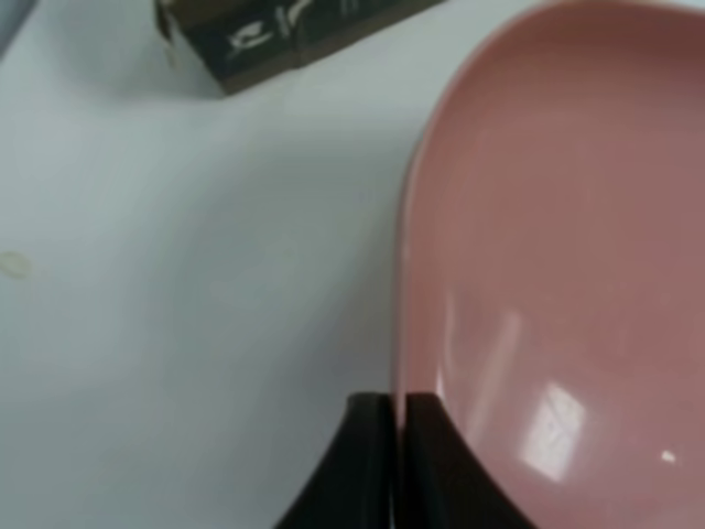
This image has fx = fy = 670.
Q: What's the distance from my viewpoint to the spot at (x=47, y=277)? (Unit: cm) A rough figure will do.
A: Maybe 19 centimeters.
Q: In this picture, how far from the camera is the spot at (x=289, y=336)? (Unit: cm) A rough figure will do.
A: I'd estimate 19 centimeters.
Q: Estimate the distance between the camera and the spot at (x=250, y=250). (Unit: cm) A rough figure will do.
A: 19 centimeters.
